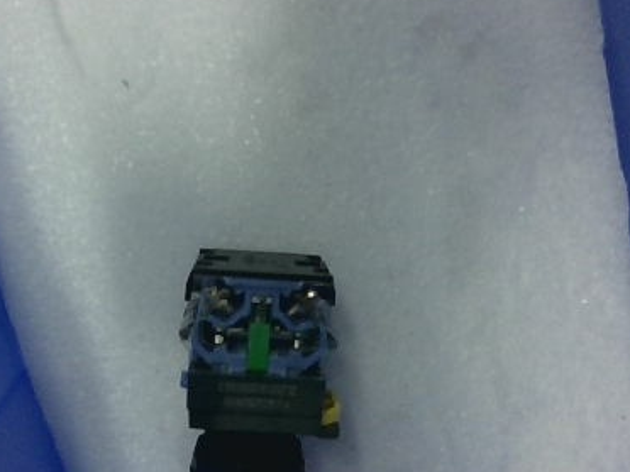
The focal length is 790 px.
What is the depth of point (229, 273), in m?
0.19
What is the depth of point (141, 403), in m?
0.22
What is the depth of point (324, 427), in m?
0.20
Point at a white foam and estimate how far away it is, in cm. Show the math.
Location: (324, 46)
Opposite edges: (1, 277), (621, 175)
Size in pixels = √((621 - 1)² + (277 - 175)²) = 628 px
Real size ≈ 16.9 cm
Distance = focal length · real size / size in pixels = 790 · 16.9 / 628 = 21.3 cm
